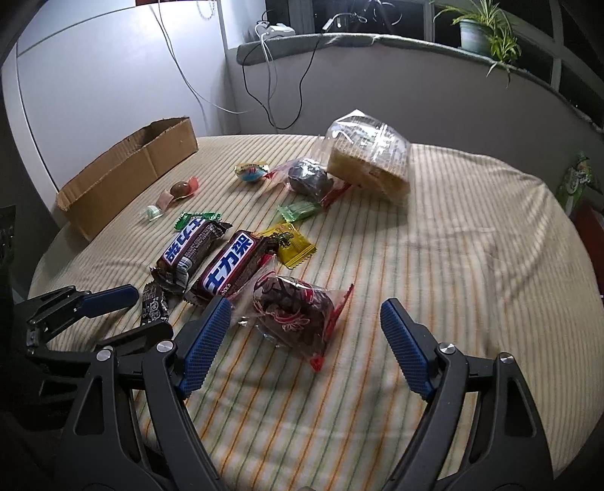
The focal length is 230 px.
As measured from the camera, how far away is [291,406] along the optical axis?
10.3cm

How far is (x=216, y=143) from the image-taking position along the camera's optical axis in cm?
36.9

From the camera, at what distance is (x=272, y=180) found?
262 mm

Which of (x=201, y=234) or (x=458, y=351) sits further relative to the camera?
(x=201, y=234)

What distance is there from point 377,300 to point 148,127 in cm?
52.6

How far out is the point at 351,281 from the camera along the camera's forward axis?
16.0 cm

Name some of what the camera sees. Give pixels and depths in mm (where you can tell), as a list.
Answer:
- red-edged clear wrapper [293, 314]
- bagged bread loaf [366, 159]: 194 mm

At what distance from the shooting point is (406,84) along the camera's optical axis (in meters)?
0.466

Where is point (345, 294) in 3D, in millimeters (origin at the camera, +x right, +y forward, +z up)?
(24, 130, -32)

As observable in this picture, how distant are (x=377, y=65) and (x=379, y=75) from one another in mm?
30

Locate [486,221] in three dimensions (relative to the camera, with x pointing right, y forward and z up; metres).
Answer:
(0.188, 0.185, 0.018)

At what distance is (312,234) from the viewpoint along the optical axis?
0.198 m

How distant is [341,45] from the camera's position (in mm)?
448

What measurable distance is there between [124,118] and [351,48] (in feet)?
1.898

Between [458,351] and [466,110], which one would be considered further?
[466,110]

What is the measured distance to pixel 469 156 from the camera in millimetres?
264

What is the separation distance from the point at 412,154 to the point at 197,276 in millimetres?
293

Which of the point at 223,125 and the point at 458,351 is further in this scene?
the point at 223,125
